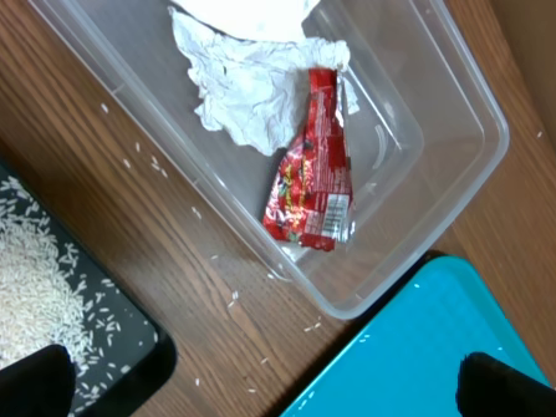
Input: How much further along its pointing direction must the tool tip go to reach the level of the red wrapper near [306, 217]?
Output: Approximately 21.4 centimeters.
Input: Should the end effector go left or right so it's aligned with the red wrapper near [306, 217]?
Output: For the red wrapper near [306, 217], it's right.
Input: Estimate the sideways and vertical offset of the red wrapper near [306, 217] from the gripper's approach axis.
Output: Go 3.1 centimeters to the right and 6.0 centimeters down.
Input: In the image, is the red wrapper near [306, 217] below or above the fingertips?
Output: In the image, the red wrapper near [306, 217] is above the fingertips.
